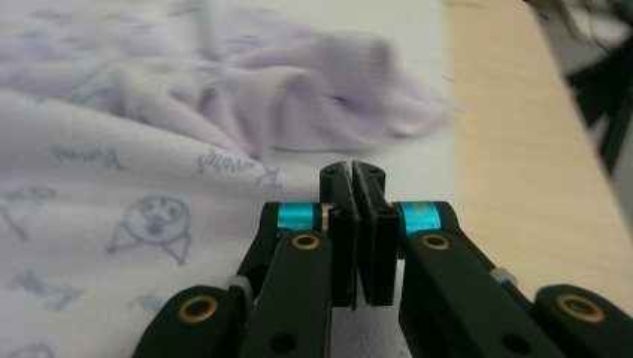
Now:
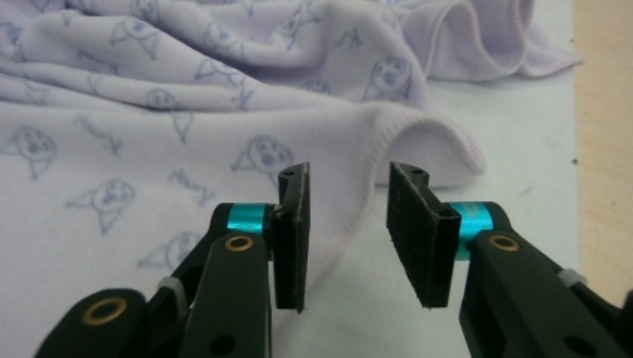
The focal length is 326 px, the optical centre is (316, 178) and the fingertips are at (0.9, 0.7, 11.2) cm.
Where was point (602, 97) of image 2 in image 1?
[484, 144]
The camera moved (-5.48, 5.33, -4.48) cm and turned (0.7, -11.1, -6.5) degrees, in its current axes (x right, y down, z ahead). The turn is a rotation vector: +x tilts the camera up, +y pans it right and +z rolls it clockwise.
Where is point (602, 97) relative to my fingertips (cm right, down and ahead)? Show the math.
Match in image 1: (484, 144)
Lens distortion: small
With the camera's turn undone = (484, 144) rotated by (-0.7, 11.1, 6.5) degrees = (577, 169)
Parallax in y = 169 − 97 = 72 px
Pixels from centre = 169 − 178 = -9 px
Depth = (focal length × move down − pixels from centre × move ahead) ÷ parallax = (326 × 5.33 − (-9) × (-4.48)) ÷ 72 = (1737.58 − 40.32) ÷ 72 = 1697.26 ÷ 72 = 23.6 cm
Right of the camera ≈ 21.0 cm
Down from the camera ≈ -5.9 cm
Offset = (right, down, depth) − fingertips = (21.0, -5.9, 23.6) − (0.9, 0.7, 11.2) = (20.1, -6.6, 12.4) cm
Between the fingers? no
